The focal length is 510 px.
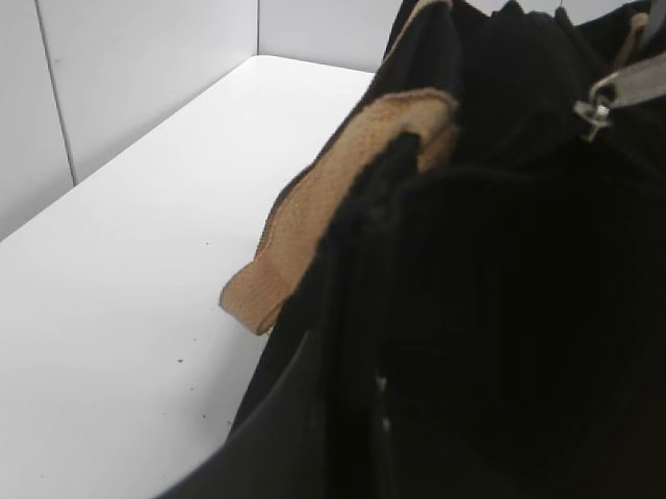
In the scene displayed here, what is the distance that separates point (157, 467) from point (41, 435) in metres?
0.053

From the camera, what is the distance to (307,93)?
1.983ft

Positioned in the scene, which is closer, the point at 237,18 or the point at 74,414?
the point at 74,414

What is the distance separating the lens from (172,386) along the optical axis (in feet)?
0.813

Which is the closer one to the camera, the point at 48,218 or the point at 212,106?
the point at 48,218

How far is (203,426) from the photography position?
23.1 centimetres

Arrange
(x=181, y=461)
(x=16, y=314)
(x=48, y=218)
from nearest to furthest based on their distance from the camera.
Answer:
(x=181, y=461) → (x=16, y=314) → (x=48, y=218)

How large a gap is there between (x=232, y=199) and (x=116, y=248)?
95mm

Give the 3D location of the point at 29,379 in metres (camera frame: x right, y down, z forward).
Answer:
(-0.143, 0.069, 0.243)

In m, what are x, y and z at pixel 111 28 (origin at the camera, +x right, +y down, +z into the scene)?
(-0.176, -0.162, 0.411)

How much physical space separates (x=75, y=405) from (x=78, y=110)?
24.8 centimetres

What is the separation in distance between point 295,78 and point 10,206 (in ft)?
1.264

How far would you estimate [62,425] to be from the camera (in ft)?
0.740

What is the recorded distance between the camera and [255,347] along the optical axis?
0.891ft

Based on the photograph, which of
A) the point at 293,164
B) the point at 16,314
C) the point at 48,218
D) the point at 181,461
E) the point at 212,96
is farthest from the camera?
the point at 212,96

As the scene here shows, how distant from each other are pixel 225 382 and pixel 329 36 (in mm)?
546

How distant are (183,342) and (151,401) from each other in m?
0.038

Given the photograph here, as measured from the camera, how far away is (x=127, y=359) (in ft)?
0.850

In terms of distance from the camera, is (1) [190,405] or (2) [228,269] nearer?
(1) [190,405]

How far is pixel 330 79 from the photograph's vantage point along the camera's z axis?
2.138 ft

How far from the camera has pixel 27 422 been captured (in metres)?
0.223

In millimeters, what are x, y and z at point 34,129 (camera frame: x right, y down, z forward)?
(-203, -70, 351)

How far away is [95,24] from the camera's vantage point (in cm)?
39.1
